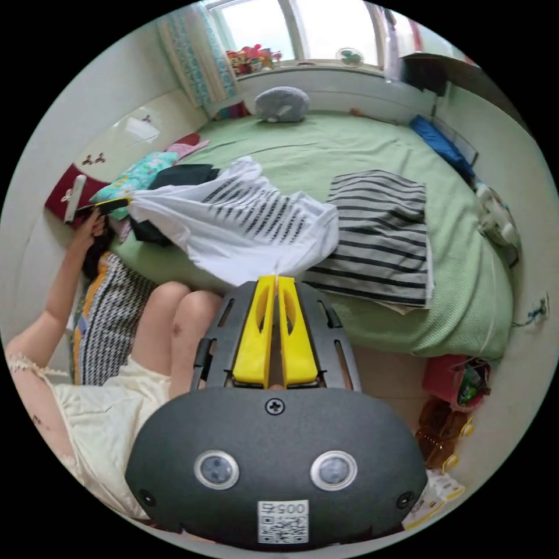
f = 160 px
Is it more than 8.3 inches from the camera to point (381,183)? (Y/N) Y
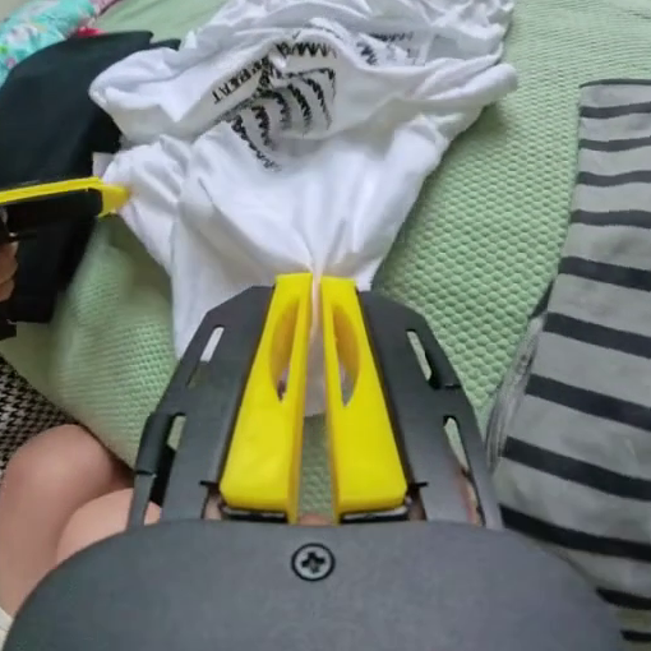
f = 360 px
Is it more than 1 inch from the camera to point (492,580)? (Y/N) Y
